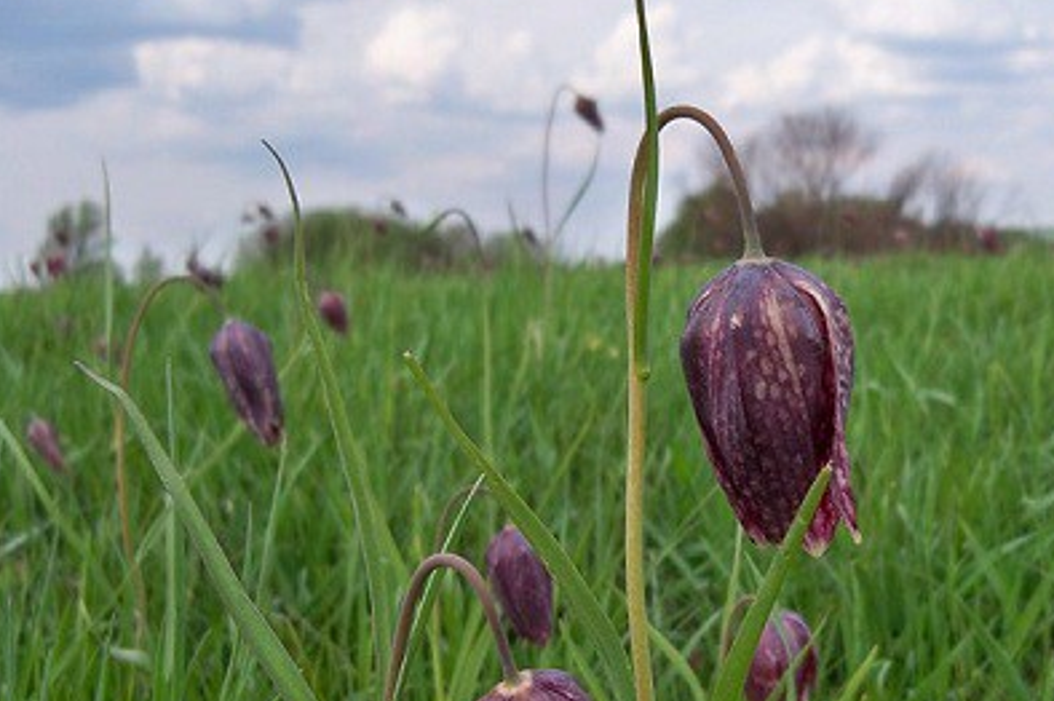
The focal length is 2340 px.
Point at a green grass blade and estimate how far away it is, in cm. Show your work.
Position in the image: (346, 442)
Edges: (266, 143), (389, 646)
Span in pixels = √((389 - 266)² + (646 - 143)²) = 518 px
True span ≈ 7.3 cm
Distance from the camera = focal length × true span / span in pixels = 2340 × 7.3 / 518 = 33.0 cm
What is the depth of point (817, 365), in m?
0.319
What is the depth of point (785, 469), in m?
0.321
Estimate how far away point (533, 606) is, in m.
0.419
